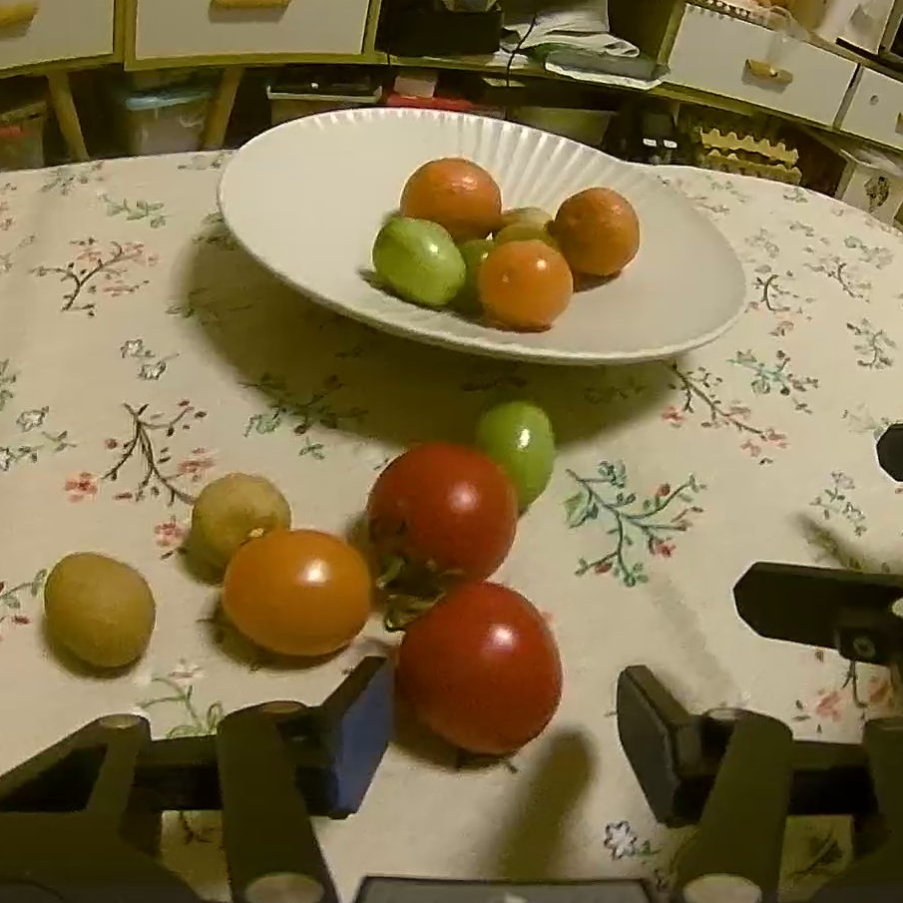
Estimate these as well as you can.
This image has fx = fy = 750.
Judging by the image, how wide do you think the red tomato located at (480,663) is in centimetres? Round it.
3 cm

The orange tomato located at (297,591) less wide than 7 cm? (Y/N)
Y

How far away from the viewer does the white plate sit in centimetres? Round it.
28 cm

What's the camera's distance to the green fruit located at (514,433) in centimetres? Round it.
21 cm

